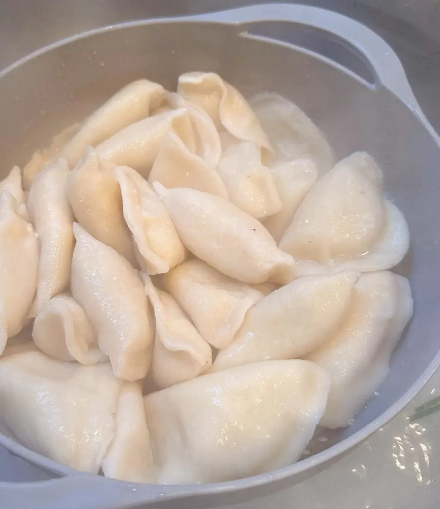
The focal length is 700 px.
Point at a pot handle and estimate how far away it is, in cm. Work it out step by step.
Position in the image: (334, 28)
Edges: (182, 18), (403, 70)
Size in the image = sqrt((403 - 182)^2 + (70 - 18)^2) = 227 px
Physical size ≈ 12.1 cm
Distance from the camera = focal length * physical size / size in the image = 700 * 12.1 / 227 = 37.3 cm
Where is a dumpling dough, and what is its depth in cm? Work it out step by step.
Position in the image: (235, 421)
Edges: (151, 447), (327, 392)
Size in the image = sqrt((327 - 151)^2 + (447 - 392)^2) = 184 px
Physical size ≈ 8.3 cm
Distance from the camera = focal length * physical size / size in the image = 700 * 8.3 / 184 = 31.6 cm
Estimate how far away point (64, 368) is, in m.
0.342
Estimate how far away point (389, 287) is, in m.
0.355
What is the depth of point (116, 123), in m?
0.405
